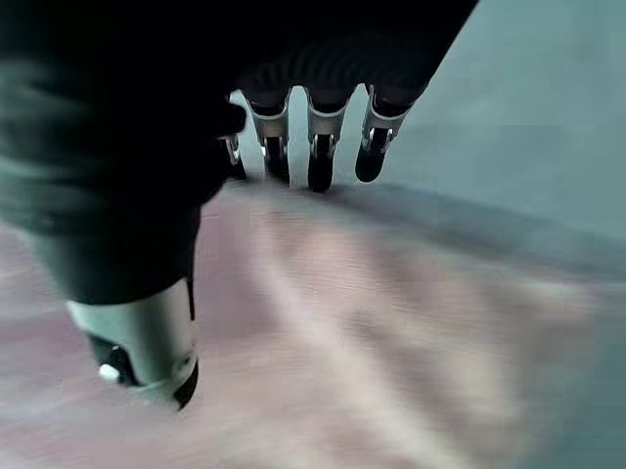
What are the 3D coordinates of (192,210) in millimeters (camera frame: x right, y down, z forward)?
(-21, -8, 62)

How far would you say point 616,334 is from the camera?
0.507ft

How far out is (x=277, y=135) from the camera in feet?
0.512

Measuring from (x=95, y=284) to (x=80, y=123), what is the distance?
30mm

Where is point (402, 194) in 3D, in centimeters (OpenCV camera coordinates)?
(5.9, -3.1, 17.4)

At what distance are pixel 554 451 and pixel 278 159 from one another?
0.231 metres

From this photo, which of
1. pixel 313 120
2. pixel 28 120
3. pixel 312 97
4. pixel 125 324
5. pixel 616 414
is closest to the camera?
pixel 28 120

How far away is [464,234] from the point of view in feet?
0.573

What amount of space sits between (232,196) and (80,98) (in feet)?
0.411

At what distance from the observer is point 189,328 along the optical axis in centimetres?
8.3

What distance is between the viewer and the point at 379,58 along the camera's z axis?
0.253ft

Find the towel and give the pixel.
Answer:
[372, 331]

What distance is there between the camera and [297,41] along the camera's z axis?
0.227 ft

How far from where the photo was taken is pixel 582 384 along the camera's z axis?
17.2 centimetres

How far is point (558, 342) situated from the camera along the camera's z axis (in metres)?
0.155

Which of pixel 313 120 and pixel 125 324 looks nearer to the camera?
pixel 125 324

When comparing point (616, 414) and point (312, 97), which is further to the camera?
point (616, 414)

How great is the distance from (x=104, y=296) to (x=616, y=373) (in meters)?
0.250
